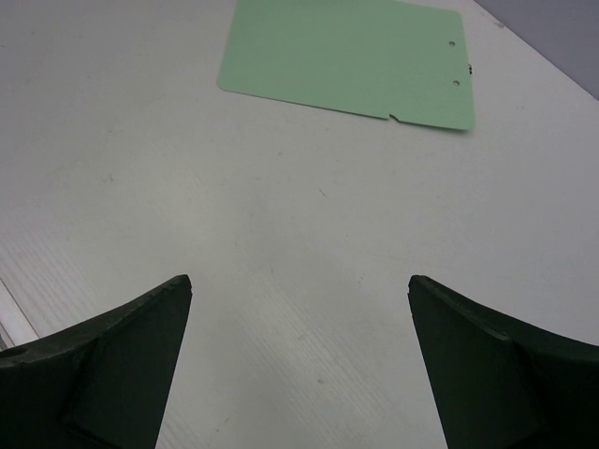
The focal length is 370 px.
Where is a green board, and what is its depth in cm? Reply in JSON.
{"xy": [375, 58], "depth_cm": 47.0}
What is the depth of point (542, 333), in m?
0.084
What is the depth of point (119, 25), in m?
0.426
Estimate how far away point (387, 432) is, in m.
0.298
